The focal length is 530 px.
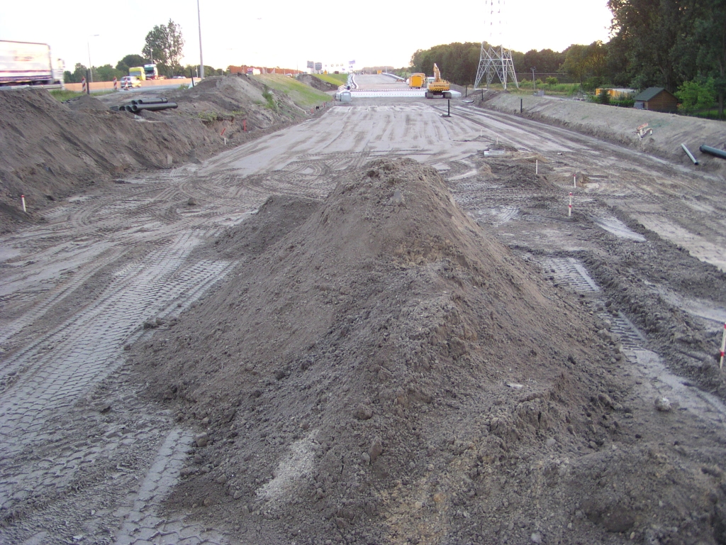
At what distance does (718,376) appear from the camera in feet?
21.6

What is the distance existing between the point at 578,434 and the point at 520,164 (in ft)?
53.3

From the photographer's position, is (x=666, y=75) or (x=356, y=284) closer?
(x=356, y=284)

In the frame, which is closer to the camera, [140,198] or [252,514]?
[252,514]

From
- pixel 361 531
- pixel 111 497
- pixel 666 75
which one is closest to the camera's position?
pixel 361 531

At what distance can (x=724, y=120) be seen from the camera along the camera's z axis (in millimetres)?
27688

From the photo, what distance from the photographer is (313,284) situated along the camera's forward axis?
709cm

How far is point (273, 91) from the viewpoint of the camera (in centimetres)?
4312

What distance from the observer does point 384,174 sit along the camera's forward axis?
27.6ft

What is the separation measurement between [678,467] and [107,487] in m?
5.11

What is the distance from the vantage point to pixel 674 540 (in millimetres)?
3684

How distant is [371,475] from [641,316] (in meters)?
5.86

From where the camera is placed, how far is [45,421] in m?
6.31

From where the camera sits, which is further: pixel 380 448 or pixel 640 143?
pixel 640 143

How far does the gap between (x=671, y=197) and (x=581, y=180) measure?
2.91 meters

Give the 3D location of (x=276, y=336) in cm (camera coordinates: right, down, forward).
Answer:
(-107, 79, 660)

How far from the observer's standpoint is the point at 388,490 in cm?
446

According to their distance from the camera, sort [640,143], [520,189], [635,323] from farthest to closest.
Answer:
[640,143] > [520,189] > [635,323]

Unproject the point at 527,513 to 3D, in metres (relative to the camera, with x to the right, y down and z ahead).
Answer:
(1.29, 1.88, 4.15)

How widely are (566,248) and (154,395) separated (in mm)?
9005

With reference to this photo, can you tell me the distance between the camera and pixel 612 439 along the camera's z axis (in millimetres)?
5301

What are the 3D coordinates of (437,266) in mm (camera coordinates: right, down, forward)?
(951, -77, 6738)

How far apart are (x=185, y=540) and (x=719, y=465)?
453 centimetres
